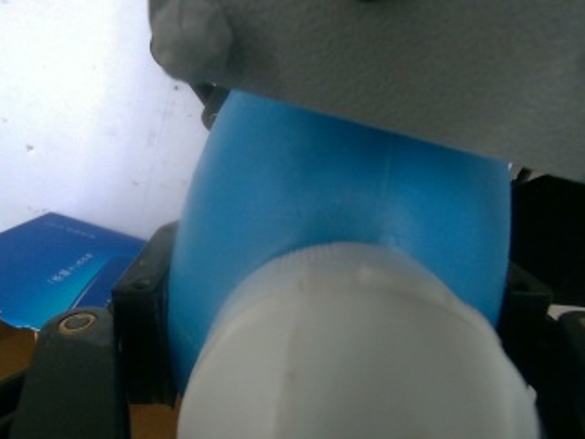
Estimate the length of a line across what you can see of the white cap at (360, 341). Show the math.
Physical size ≈ 4.6 cm
Edges: (209, 341), (498, 341)
Size in the image = 498 − 209 = 289 px
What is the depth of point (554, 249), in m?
0.484
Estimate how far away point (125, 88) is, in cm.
34.1
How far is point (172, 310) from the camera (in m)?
0.090
